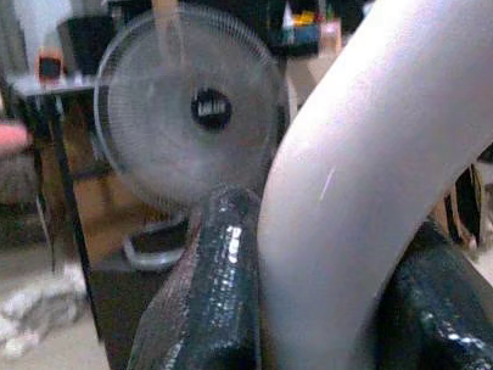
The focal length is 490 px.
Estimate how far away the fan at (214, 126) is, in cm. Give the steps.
Actual span ≈ 39.2 cm
Edge pixels: (105, 152), (285, 110)
Apparent span = sqrt((285 - 105)^2 + (152 - 110)^2) = 185 px
Depth = focal length * actual span / apparent span = 490 * 39.2 / 185 = 103.8 cm
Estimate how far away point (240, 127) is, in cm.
102.1
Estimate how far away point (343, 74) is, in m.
0.064
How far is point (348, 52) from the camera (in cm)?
6.5
